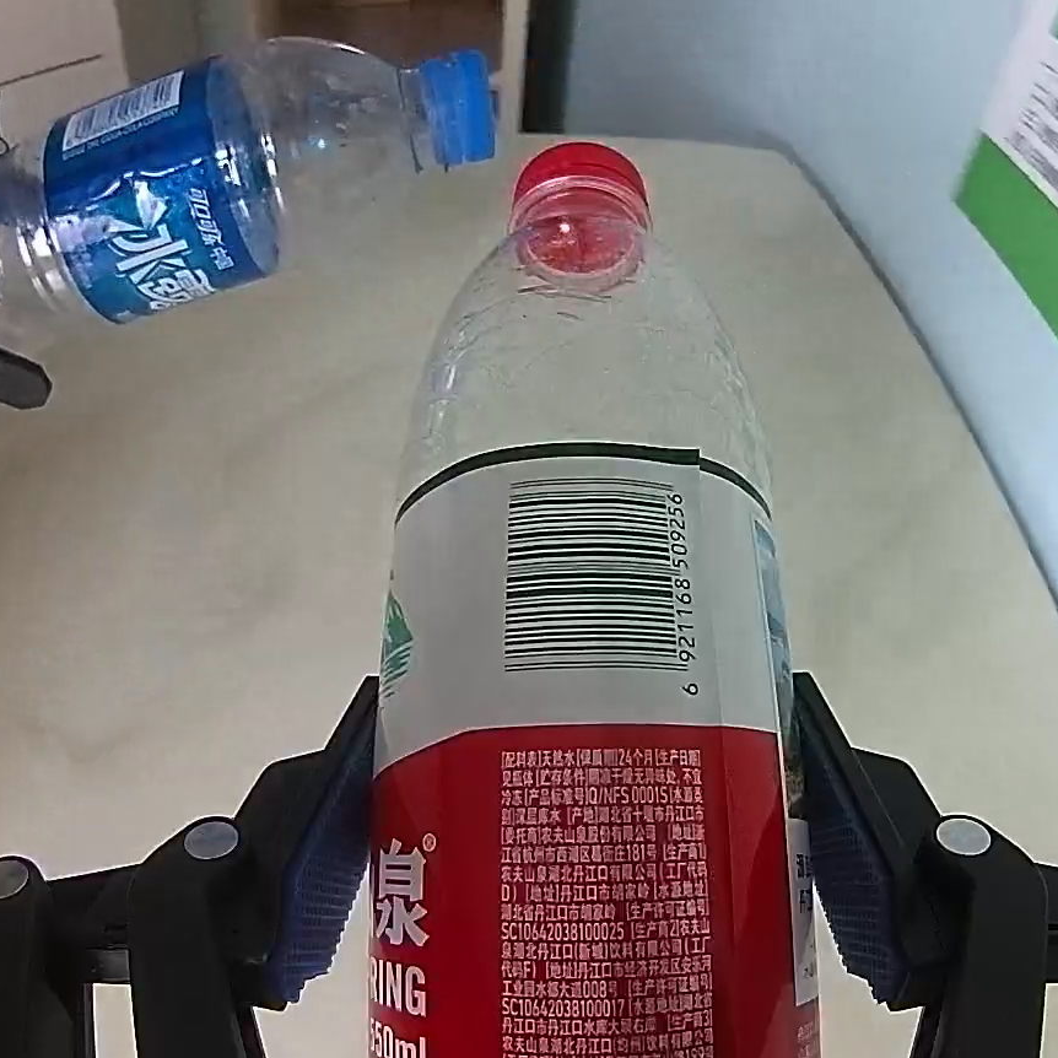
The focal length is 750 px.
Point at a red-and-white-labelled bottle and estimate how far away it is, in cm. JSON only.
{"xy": [593, 899], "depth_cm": 6.9}
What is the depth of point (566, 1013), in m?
0.062
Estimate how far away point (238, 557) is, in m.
0.277
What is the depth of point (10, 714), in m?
0.218
